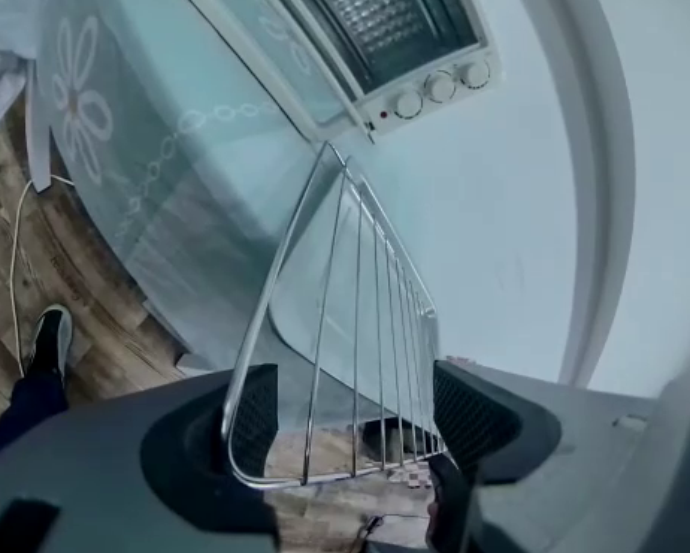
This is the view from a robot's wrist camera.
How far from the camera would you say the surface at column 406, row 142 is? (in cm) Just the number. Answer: 60.6
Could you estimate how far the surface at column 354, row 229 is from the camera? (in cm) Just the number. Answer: 23.0
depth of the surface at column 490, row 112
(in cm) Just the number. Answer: 47.9
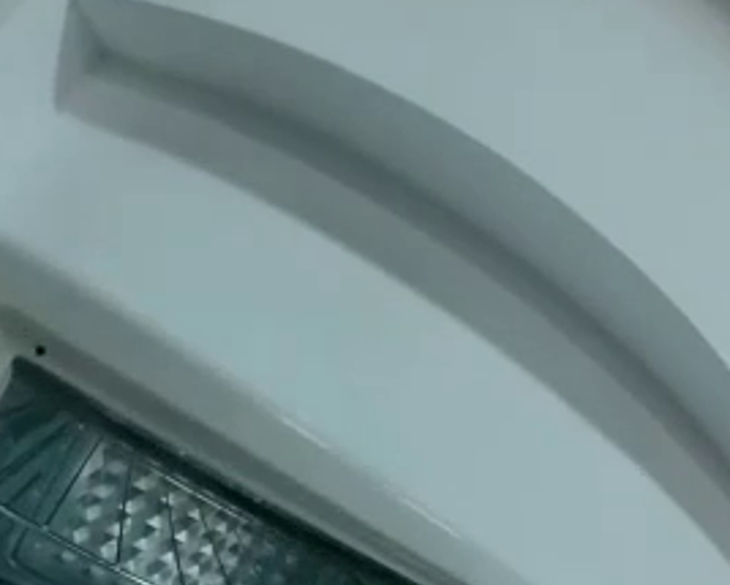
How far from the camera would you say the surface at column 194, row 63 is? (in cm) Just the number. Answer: 62.4
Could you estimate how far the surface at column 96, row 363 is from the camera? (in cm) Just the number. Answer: 9.2
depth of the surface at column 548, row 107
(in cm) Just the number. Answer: 61.1
